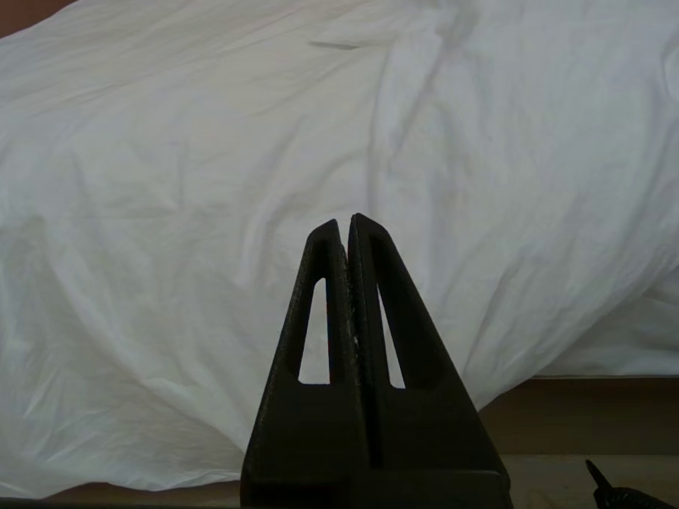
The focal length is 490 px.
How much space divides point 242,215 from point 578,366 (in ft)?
1.26

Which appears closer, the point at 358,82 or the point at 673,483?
the point at 358,82

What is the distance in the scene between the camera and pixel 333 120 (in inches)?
18.74

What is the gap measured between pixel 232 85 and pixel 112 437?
0.42 meters

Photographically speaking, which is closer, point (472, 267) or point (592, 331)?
point (472, 267)

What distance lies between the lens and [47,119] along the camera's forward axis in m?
0.50

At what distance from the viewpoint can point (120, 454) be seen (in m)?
0.56

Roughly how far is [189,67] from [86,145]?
15.9 centimetres

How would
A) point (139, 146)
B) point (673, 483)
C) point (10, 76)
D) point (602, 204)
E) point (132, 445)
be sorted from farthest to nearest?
point (673, 483) → point (10, 76) → point (132, 445) → point (139, 146) → point (602, 204)

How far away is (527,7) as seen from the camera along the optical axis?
1.512ft

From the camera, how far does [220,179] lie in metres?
0.45

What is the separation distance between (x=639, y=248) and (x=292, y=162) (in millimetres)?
293

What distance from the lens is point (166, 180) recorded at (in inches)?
18.01

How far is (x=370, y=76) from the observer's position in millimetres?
509

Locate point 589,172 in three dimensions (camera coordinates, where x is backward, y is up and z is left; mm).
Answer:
(-388, 63, -189)

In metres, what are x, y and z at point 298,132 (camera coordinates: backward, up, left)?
(-0.471, 0.117, 0.040)

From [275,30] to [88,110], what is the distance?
314 millimetres

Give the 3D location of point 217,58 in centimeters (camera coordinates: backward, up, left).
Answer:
(-58.3, 23.7, 14.7)

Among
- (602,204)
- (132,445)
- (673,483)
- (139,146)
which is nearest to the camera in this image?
(602,204)

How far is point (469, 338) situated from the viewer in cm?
40.6

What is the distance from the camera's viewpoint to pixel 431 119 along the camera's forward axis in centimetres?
42.9

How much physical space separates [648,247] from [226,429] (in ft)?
1.32

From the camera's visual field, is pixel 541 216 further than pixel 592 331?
No
